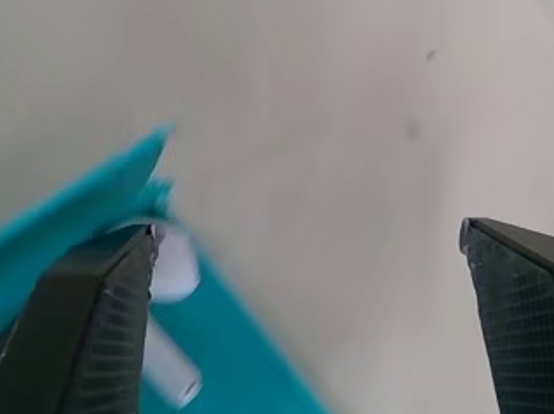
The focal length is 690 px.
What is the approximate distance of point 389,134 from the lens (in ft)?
0.575

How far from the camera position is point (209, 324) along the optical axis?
0.445 ft

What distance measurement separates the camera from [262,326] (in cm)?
14.1

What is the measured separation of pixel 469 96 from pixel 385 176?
0.126 feet

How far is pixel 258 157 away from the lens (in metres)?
0.162

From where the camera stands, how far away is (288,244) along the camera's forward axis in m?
0.157

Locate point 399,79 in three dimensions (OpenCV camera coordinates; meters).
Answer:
(0.033, -0.034, 0.182)

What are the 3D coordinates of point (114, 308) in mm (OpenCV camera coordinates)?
(-18, 11, 78)

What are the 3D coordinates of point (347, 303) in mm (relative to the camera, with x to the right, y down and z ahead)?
(16, 21, 154)

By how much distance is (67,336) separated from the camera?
0.223 ft

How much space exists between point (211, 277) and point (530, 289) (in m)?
0.073

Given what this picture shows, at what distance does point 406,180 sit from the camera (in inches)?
6.77

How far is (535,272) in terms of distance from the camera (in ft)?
0.258

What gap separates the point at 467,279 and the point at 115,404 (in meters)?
0.107

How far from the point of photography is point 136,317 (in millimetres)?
89
